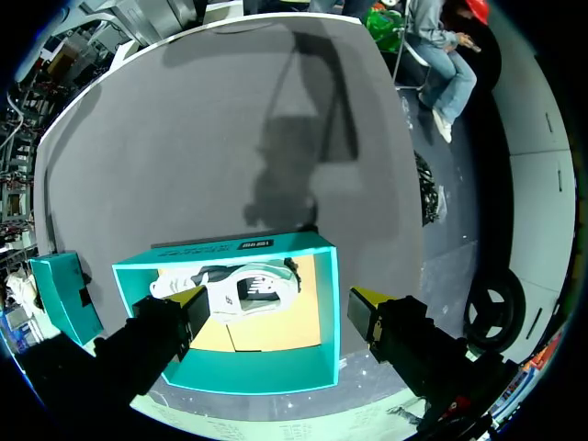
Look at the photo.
Query: As seen in the photo, which lies farther from the camera: the spot at (362, 175) or the spot at (333, 281)?
Result: The spot at (362, 175)
Query: Compute the depth of the spot at (193, 232) in camera coordinates.
Result: 37.1 centimetres
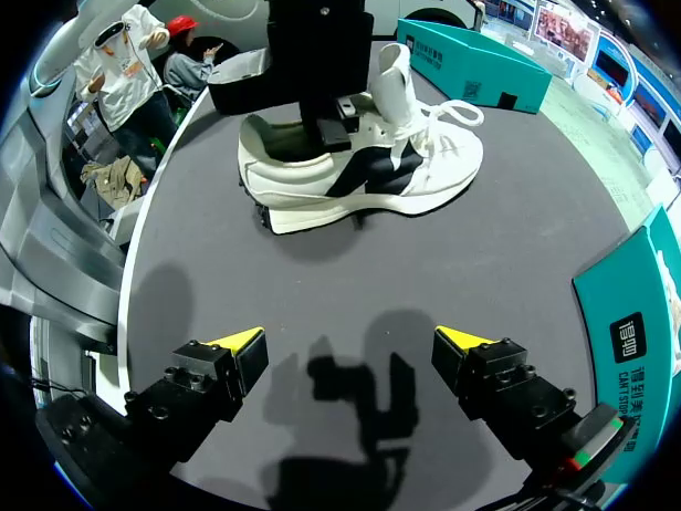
Query: As seen in the photo, which lies farther from the camera: the spot at (490, 249) or the spot at (177, 232)?
Result: The spot at (177, 232)
Query: Compute the depth of the spot at (231, 127) in camera coordinates.
Result: 38.6 centimetres
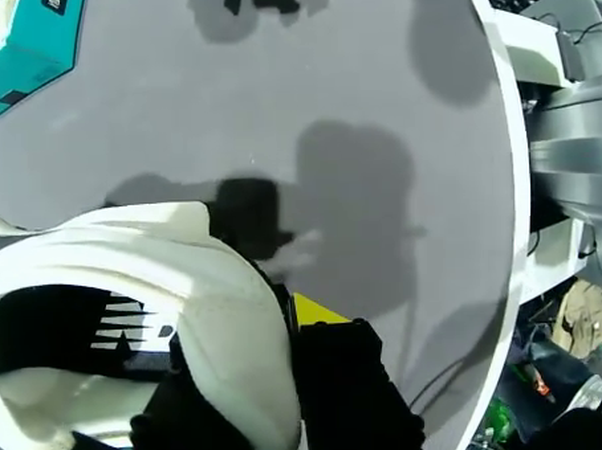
Query: Compute the depth of the spot at (100, 25) in camera coordinates.
Result: 25.0 centimetres
